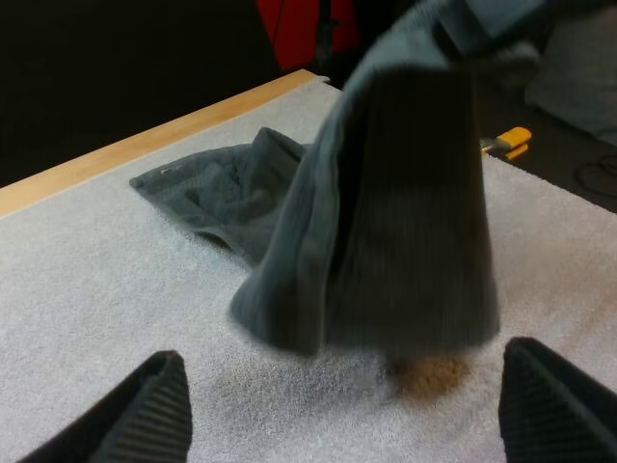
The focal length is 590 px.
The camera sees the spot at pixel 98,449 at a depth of 7 centimeters.
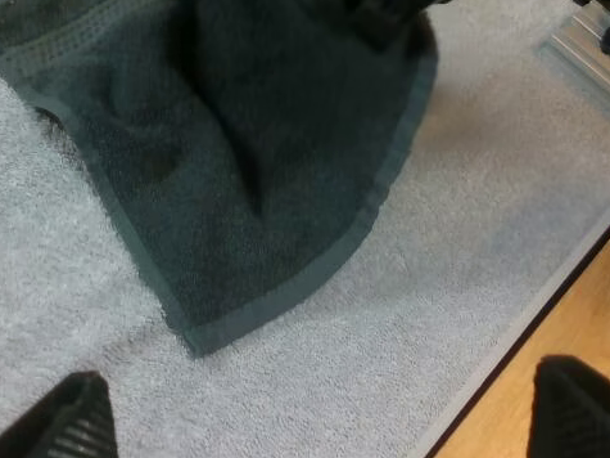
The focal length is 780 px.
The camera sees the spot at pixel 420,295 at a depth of 45 centimeters.
